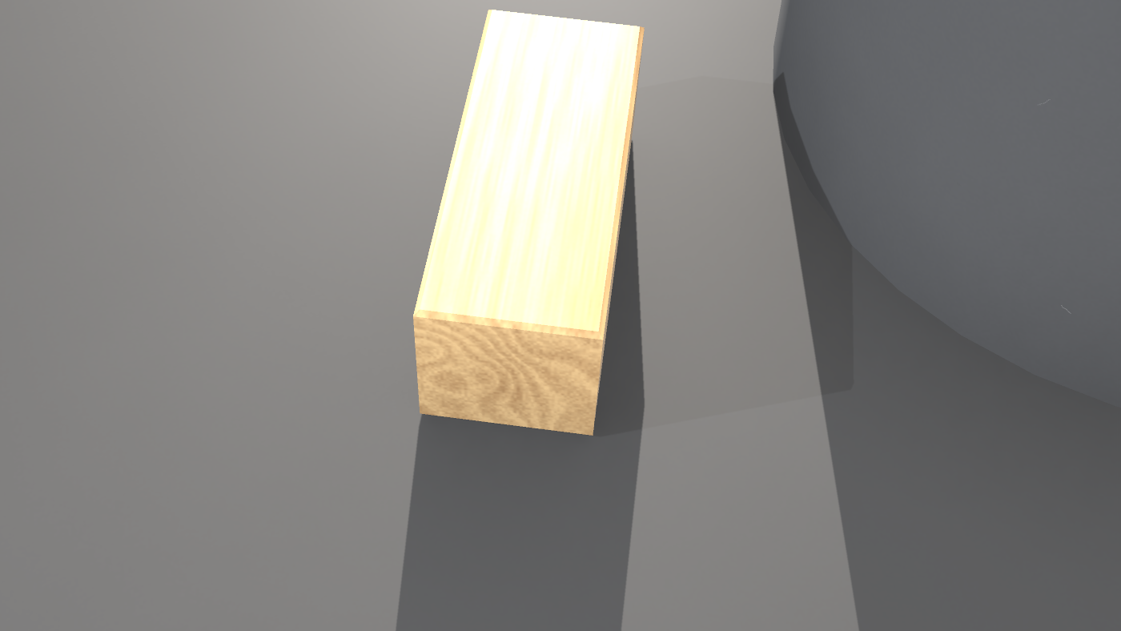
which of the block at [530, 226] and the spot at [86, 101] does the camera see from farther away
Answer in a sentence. My answer is the spot at [86, 101].
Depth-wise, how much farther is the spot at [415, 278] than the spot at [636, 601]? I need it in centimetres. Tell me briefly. 4 centimeters, approximately.
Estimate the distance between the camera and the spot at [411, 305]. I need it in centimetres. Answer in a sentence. I'd estimate 25 centimeters.
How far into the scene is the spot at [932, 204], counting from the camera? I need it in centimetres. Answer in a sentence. I'd estimate 23 centimeters.
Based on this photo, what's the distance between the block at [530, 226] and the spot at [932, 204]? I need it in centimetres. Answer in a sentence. My estimate is 7 centimeters.
